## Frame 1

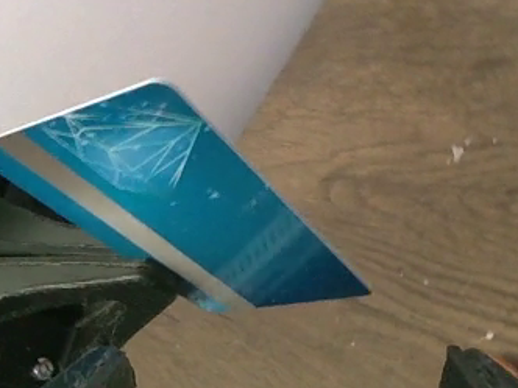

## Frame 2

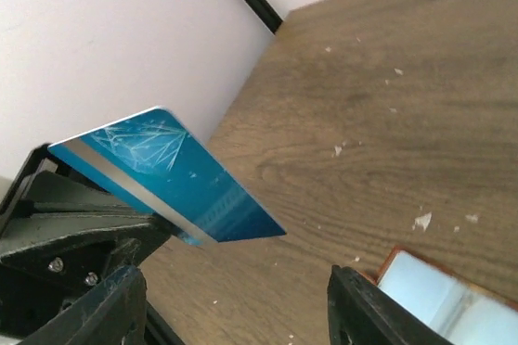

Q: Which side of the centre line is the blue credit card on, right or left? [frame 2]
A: Left
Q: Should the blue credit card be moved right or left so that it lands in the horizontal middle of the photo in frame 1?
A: Right
